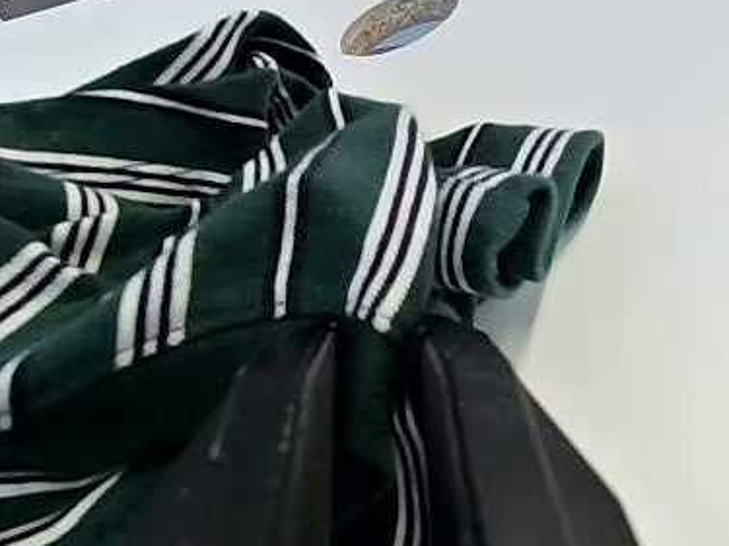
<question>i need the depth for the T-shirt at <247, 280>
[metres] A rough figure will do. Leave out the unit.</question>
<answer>0.10</answer>
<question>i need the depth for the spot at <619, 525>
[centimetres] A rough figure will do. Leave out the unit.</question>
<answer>6</answer>
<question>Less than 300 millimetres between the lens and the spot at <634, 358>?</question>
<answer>Yep.</answer>
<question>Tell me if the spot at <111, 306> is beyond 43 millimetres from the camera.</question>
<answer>Yep.</answer>
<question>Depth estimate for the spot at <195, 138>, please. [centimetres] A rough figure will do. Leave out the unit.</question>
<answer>18</answer>
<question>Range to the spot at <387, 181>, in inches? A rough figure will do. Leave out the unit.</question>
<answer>4</answer>
